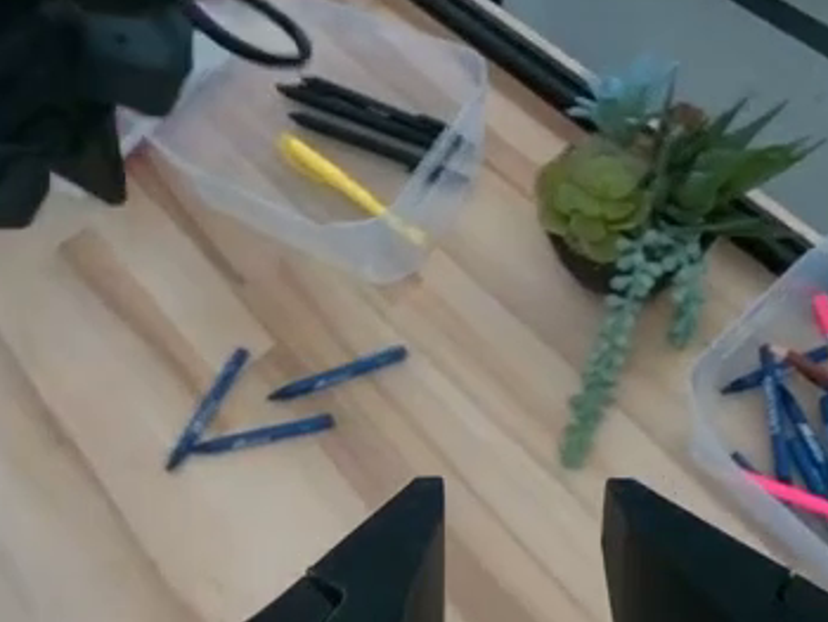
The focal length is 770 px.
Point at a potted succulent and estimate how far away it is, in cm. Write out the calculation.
Position in the image: (642, 190)
Opposite edges: (538, 183), (699, 306)
Apparent span = sqrt((699 - 538)^2 + (306 - 183)^2) = 203 px
Real span: about 11.1 cm
Depth = focal length * real span / apparent span = 770 * 11.1 / 203 = 42.1 cm
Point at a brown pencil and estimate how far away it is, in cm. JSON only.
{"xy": [810, 370], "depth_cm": 41.6}
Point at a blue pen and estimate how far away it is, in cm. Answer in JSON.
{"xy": [389, 355], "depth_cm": 47.1}
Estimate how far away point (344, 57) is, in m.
0.58
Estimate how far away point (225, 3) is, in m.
0.62
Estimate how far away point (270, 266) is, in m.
0.51
